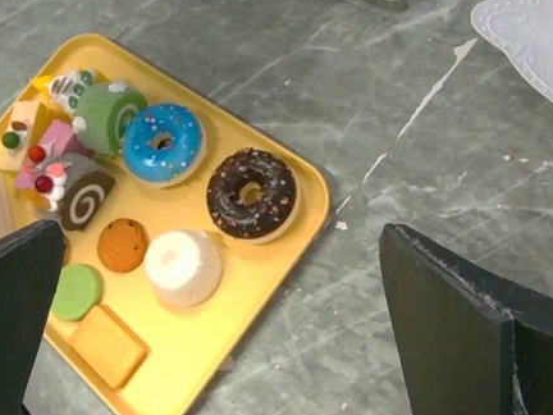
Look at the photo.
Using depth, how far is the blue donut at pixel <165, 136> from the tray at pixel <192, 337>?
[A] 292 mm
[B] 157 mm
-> [B]
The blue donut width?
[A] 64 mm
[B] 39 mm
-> [A]
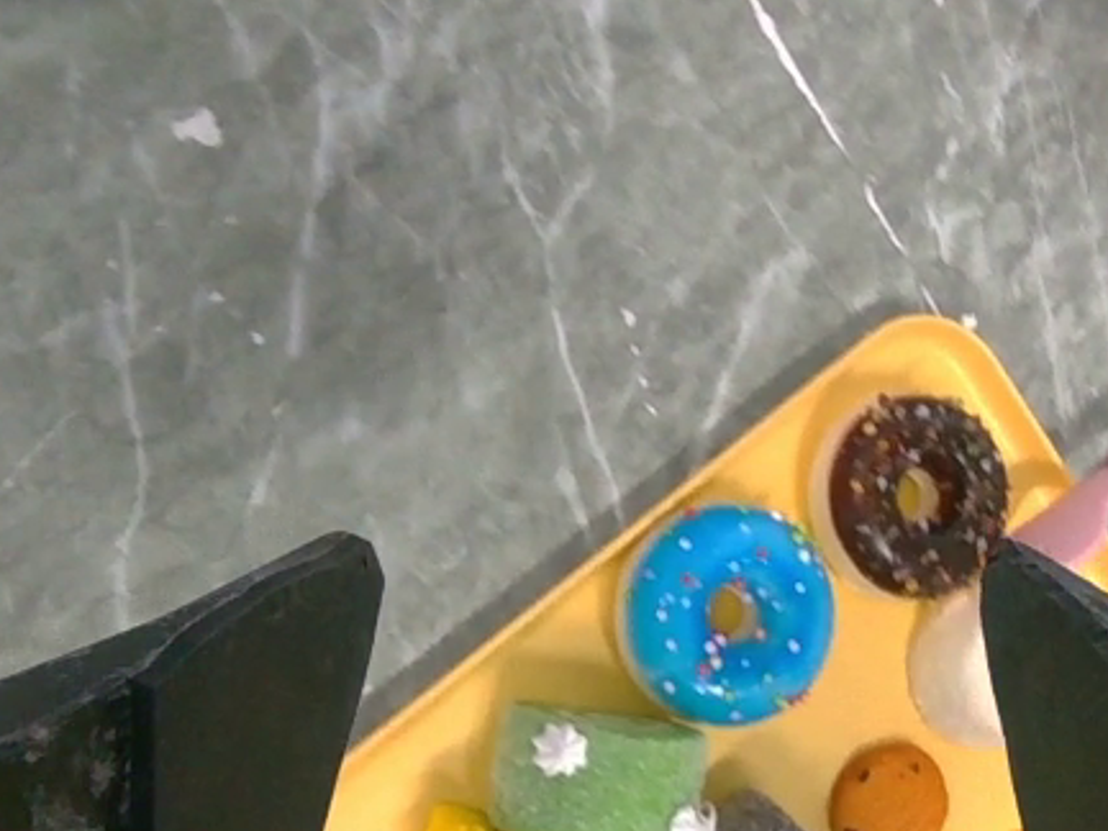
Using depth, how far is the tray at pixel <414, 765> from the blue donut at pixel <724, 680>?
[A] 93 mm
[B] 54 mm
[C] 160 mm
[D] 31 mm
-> [A]
